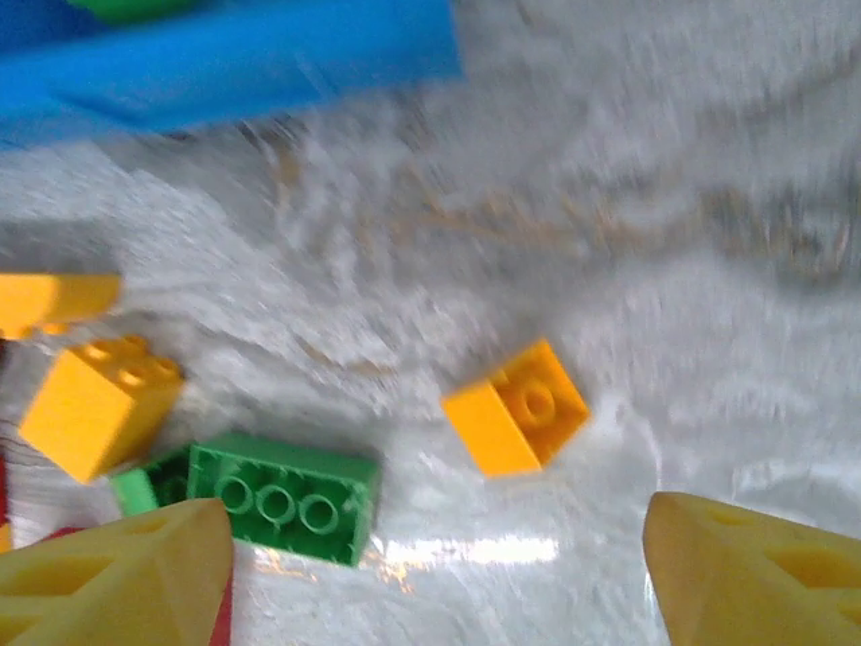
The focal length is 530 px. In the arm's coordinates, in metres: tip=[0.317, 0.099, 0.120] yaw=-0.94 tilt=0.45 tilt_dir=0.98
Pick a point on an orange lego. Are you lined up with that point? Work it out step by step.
Orange lego: pixel (515, 417)
Spot straight below the gripper: (475, 427)
Offset right in the image ≈ 0.013 m
Offset up in the image ≈ 0.004 m
Image right, in the arm's axes = (cos(yaw), sin(yaw)) = (cos(-0.94), sin(-0.94)) = (0.590, -0.808)
Image up, in the arm's axes = (-sin(yaw), cos(yaw)) = (0.808, 0.590)
Move = offset right × image right + offset up × image up = 0.013 × (0.590, -0.808) + 0.004 × (0.808, 0.590) = (0.011, -0.008) m
Goal = tip + move = (0.317, 0.099) + (0.011, -0.008) = (0.328, 0.091) m
Distance to move = √(0.011² + (-0.008)²) = 0.014 m
Lined up (within 0.02 m)? 0.014 < 0.02, so yes
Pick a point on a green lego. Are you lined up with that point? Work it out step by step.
Green lego: pixel (303, 501)
Spot straight below the gripper: (475, 427)
Offset right in the image ≈ -0.061 m
Offset up in the image ≈ -0.027 m
Image right, in the arm's axes = (cos(yaw), sin(yaw)) = (cos(-0.94), sin(-0.94)) = (0.590, -0.808)
Image up, in the arm's axes = (-sin(yaw), cos(yaw)) = (0.808, 0.590)
Move = offset right × image right + offset up × image up = -0.061 × (0.590, -0.808) + (-0.027) × (0.808, 0.590) = (-0.058, 0.033) m
Goal = tip + move = (0.317, 0.099) + (-0.058, 0.033) = (0.259, 0.132) m
Distance to move = √((-0.058)² + 0.033²) = 0.067 m
Lined up (within 0.02 m)? 0.067 ≥ 0.02, so no
